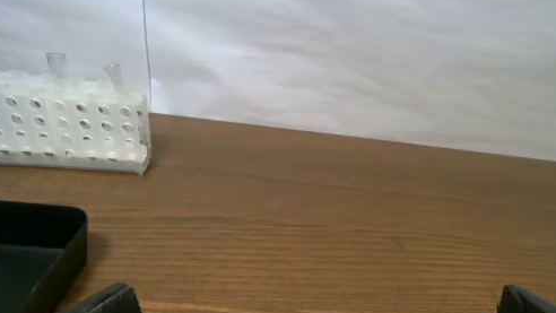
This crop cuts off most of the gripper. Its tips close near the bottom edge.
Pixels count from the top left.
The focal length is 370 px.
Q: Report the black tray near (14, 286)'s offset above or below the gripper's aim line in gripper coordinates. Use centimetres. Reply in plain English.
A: Move 12.9 cm down.
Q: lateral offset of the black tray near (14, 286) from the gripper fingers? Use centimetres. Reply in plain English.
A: My estimate is 24.3 cm to the left.
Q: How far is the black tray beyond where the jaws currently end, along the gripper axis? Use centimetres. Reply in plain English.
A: 14.3 cm forward.
